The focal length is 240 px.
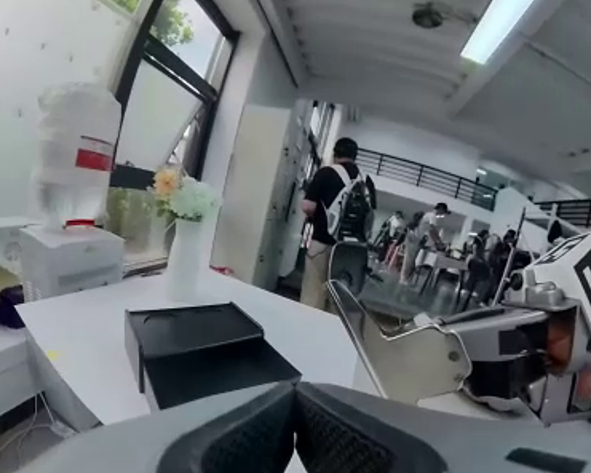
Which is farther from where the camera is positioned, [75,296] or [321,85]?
[321,85]

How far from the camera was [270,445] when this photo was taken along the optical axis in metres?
0.071

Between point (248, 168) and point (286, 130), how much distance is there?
440 millimetres

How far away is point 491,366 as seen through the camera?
0.150m

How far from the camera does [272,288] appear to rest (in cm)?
265.1

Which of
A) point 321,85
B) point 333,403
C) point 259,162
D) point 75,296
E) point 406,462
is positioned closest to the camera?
point 406,462

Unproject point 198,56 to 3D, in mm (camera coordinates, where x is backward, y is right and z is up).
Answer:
(-1792, -822, 1588)

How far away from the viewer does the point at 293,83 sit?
294.1 centimetres

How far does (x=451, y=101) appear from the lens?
96.84 inches

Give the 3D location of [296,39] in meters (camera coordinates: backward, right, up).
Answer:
(-2.318, 0.017, 2.196)

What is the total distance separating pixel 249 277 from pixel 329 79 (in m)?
2.818

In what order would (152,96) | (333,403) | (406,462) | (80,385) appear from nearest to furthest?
(406,462)
(333,403)
(80,385)
(152,96)

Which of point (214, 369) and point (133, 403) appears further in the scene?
point (214, 369)

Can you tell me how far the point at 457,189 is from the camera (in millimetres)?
5109

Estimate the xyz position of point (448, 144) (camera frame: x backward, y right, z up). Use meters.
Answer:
(-5.124, 3.615, 2.261)

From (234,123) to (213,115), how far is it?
0.240 m

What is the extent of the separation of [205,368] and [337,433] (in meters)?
0.386

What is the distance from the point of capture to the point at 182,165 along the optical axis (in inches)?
81.05

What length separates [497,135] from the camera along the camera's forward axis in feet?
8.231

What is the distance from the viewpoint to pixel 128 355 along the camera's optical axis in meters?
0.357

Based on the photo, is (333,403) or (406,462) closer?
(406,462)

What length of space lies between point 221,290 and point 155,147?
1526mm

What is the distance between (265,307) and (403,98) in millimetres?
3209
